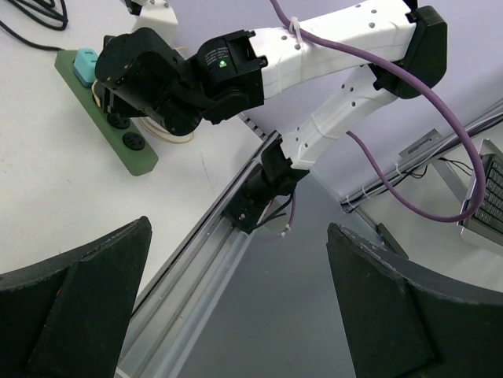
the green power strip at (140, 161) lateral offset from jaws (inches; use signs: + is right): -7.0
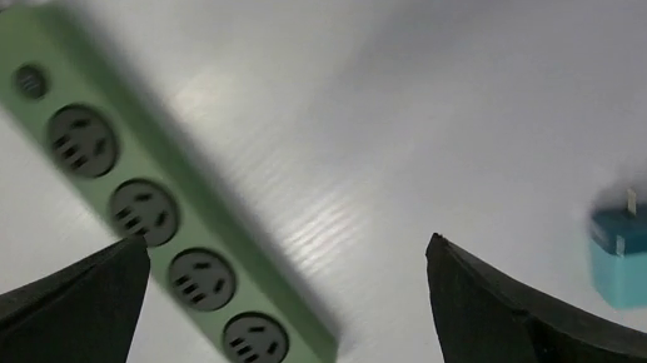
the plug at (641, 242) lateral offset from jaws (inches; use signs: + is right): 6.5
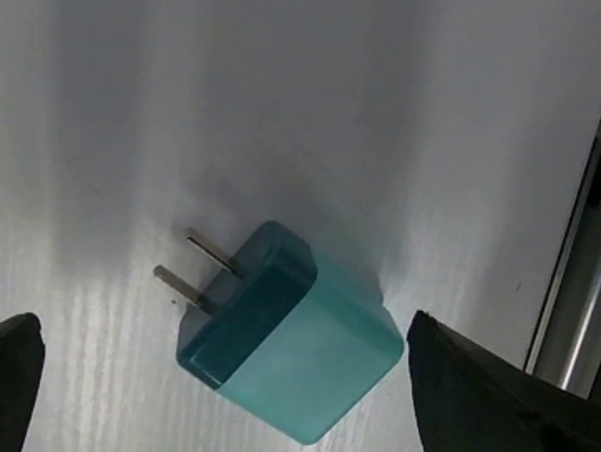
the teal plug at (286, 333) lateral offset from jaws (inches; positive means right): 0.6
